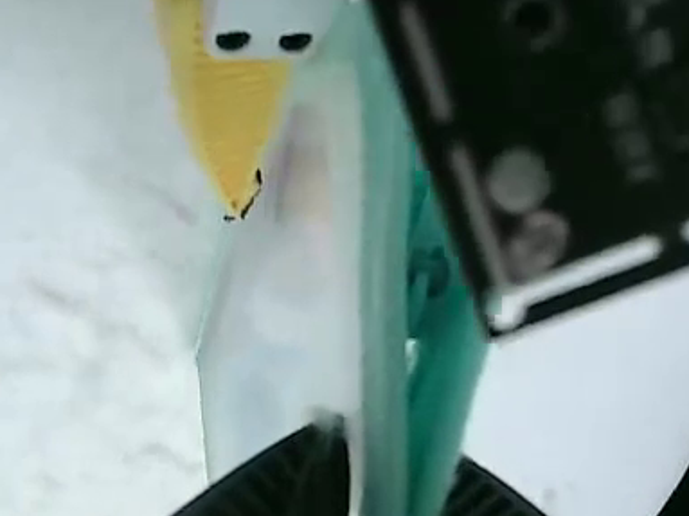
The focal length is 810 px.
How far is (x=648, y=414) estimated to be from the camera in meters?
0.468

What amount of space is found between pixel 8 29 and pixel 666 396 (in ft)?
1.294

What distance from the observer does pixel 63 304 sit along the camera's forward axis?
289 millimetres

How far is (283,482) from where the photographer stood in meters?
0.118

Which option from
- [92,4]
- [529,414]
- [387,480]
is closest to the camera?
[387,480]

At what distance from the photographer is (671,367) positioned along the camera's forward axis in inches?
18.34

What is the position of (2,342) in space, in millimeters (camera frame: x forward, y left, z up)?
(282, 115, -29)

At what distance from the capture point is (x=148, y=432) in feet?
1.045

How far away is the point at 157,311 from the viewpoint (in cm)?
30.6

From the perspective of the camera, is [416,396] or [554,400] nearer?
[416,396]

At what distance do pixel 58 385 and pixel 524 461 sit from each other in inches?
9.76

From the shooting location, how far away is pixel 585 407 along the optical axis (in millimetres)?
440

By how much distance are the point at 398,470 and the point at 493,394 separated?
0.945ft

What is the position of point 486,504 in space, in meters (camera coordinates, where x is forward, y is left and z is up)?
(0.117, -0.021, -0.036)

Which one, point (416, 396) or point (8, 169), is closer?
point (416, 396)

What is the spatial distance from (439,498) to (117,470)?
22.4 centimetres

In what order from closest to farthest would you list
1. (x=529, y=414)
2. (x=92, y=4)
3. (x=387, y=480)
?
(x=387, y=480)
(x=92, y=4)
(x=529, y=414)

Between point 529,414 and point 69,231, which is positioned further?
point 529,414

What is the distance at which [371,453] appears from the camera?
0.127 metres

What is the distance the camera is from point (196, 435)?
12.96 inches

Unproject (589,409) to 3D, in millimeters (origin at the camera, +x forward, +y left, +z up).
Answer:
(442, -137, -84)

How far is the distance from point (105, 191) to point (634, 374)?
12.28 inches

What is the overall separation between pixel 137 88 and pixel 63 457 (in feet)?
0.448
